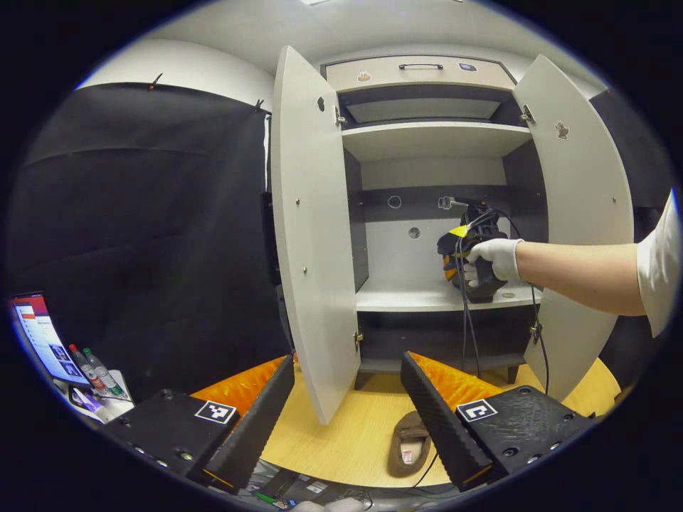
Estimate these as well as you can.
At which pixel can you see a white shelf, and how far away, in mm?
[417, 299], 497 mm

Please give distance of the shoe cabinet near [431, 142] from the spot at [172, 341]. Answer in a sentence.
The spot at [172, 341] lies at a distance from the shoe cabinet near [431, 142] of about 1157 mm.

